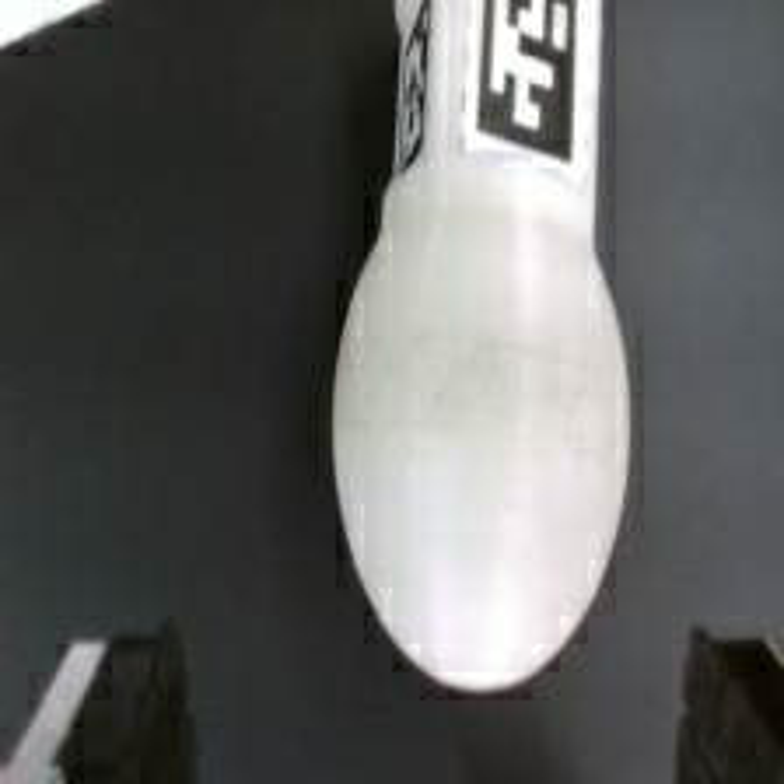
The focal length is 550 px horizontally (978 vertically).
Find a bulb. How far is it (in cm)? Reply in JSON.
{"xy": [481, 414], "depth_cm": 9.1}
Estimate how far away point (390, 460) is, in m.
0.096
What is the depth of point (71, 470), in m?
0.147
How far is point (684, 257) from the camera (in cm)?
15.1
